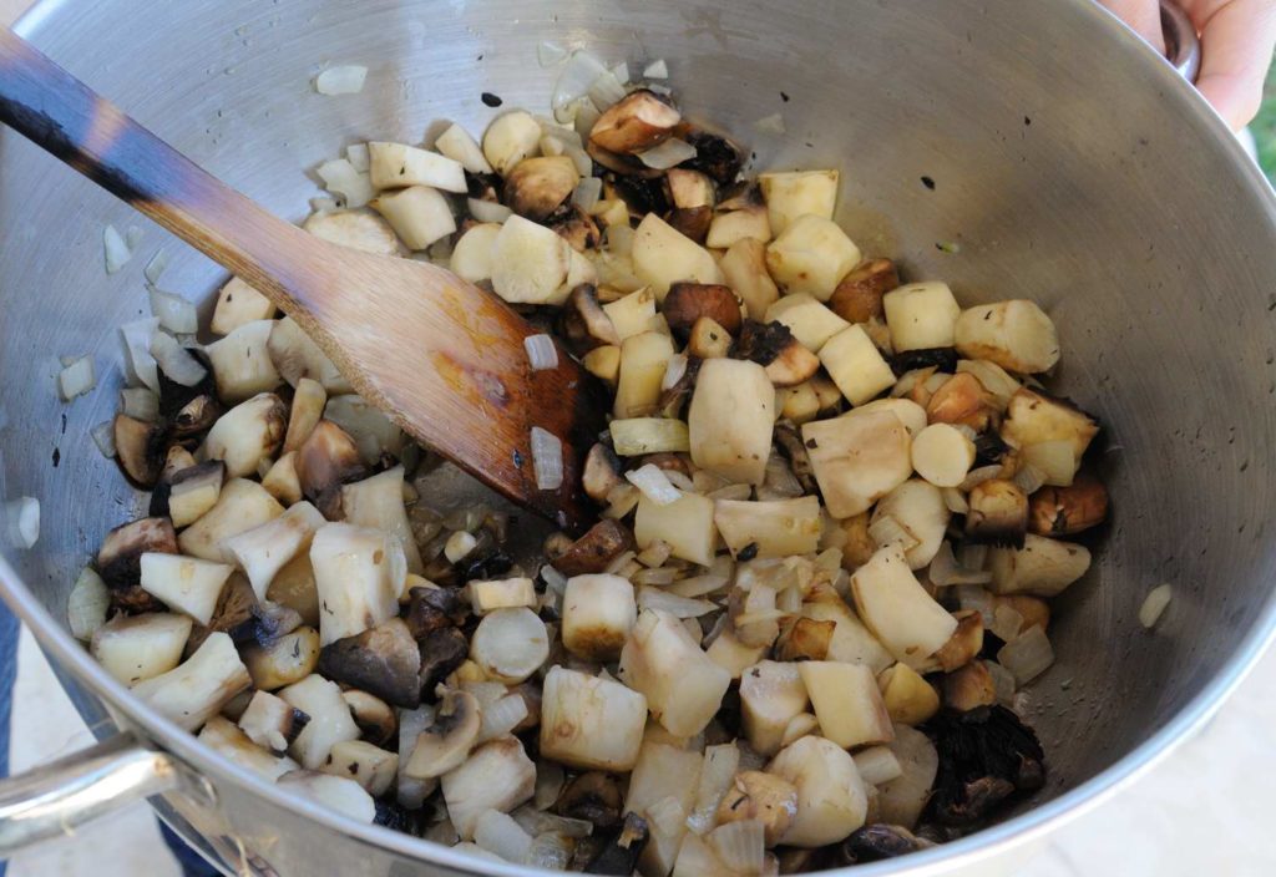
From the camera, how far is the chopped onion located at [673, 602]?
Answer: It's 38.8 centimetres away.
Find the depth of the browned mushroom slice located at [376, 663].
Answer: The browned mushroom slice located at [376, 663] sits about 35.7 centimetres away.
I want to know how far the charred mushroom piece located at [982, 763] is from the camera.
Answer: Roughly 36.0 centimetres.
